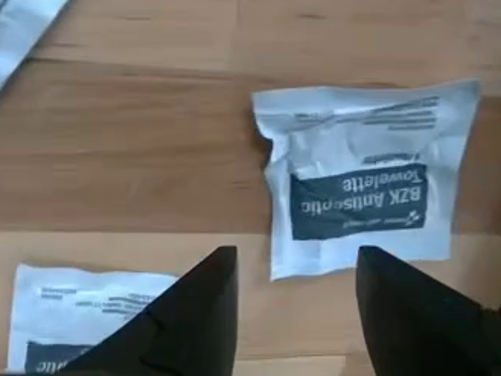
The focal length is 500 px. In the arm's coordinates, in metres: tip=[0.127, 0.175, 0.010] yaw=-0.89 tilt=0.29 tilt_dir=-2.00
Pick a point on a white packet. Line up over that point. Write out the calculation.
White packet: at (367, 142)
Spot straight below the gripper: (287, 208)
Offset right in the picture ≈ 0.019 m
Offset up in the picture ≈ 0.018 m
Picture right, in the arm's axes = (cos(yaw), sin(yaw)) = (cos(-0.89), sin(-0.89)) = (0.629, -0.777)
Picture up, in the arm's axes = (-sin(yaw), cos(yaw)) = (0.777, 0.629)
Move = offset right × picture right + offset up × picture up = 0.019 × (0.629, -0.777) + 0.018 × (0.777, 0.629) = (0.026, -0.003) m
Goal = tip + move = (0.127, 0.175) + (0.026, -0.003) = (0.153, 0.172) m
Distance to move = √(0.026² + (-0.003)²) = 0.026 m
Lined up to begin with (within 0.02 m)? 0.026 ≥ 0.02, so no
